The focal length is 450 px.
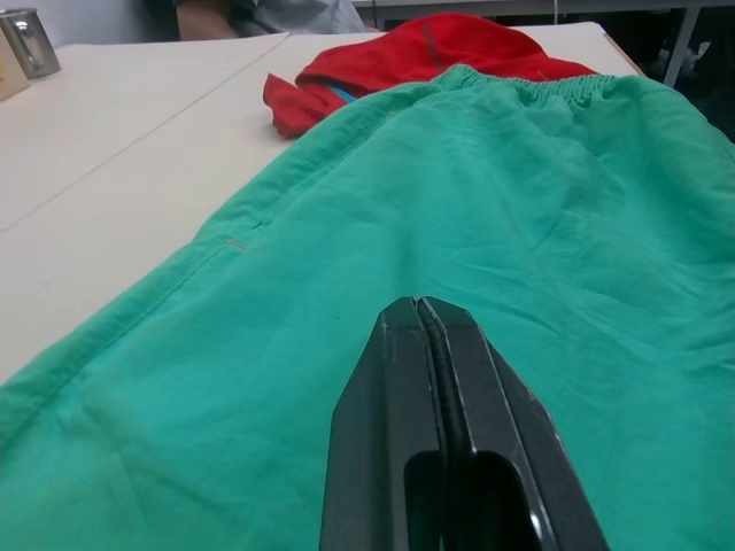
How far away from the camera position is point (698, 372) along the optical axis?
0.105m

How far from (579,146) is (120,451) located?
0.594 feet

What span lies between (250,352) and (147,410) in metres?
0.024

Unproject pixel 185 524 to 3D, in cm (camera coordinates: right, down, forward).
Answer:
(-3.2, 4.5, 8.0)

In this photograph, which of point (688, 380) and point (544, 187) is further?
point (544, 187)

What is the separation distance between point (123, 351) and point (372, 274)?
0.064 metres

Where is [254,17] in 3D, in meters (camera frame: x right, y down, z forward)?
(-0.225, -0.518, 0.906)

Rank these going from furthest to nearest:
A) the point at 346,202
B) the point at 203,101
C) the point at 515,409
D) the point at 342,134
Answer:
the point at 203,101
the point at 342,134
the point at 346,202
the point at 515,409

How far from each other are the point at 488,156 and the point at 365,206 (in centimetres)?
5.9

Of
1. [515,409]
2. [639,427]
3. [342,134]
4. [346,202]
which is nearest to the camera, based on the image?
[515,409]

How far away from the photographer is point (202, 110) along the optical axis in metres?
0.432

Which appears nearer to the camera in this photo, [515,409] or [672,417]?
[515,409]

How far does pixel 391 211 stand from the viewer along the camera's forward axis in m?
0.141

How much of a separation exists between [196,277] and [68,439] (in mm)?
52

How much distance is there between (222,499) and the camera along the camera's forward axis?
8.2 centimetres

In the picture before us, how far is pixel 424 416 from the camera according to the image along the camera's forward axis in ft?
0.198

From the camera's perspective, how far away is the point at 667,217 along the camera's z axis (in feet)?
0.492

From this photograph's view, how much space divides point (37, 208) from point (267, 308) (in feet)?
0.866

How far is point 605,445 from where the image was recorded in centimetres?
9.4

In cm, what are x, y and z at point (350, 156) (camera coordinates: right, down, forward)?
(-0.5, -4.3, 16.6)

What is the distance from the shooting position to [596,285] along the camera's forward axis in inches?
4.94

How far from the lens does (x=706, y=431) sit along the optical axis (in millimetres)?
95

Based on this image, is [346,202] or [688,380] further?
[346,202]
